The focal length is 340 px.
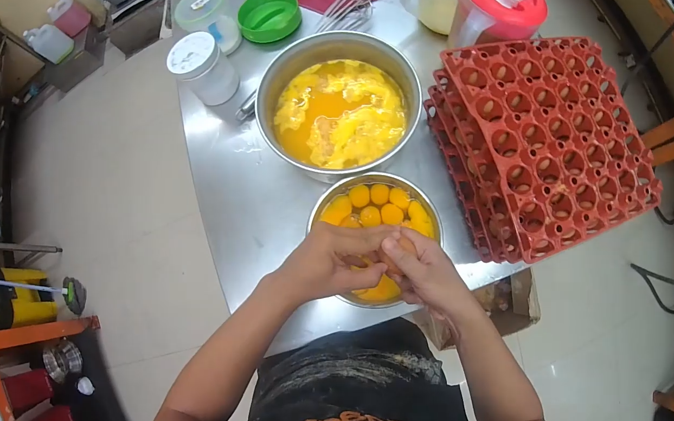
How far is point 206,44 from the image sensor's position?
1.568 feet

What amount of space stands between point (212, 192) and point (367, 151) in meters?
0.288

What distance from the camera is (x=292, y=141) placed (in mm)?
517

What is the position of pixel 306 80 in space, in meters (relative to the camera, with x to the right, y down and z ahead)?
(-0.053, -0.223, 0.539)

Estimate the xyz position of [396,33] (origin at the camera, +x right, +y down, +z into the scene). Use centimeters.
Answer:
(11.9, -37.8, 62.7)

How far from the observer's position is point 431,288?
0.354 meters

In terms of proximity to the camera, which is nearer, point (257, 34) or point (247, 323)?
point (247, 323)

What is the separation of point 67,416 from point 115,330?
0.722 m

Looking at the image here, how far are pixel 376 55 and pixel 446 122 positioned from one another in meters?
0.152

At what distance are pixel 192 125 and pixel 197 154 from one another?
0.068 metres

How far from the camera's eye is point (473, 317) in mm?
347

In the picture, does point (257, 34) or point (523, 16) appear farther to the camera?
point (257, 34)

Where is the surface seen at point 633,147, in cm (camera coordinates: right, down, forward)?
(45.3, -11.5, 35.7)

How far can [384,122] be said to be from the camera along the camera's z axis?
51.6cm

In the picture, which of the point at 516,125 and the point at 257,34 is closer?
the point at 516,125

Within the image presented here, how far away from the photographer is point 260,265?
0.551 m

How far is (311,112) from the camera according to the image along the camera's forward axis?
1.724 ft

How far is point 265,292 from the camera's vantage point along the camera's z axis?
352 mm

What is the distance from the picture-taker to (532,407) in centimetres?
30.8

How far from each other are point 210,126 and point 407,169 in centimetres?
37.6

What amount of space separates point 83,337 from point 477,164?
213.9 cm
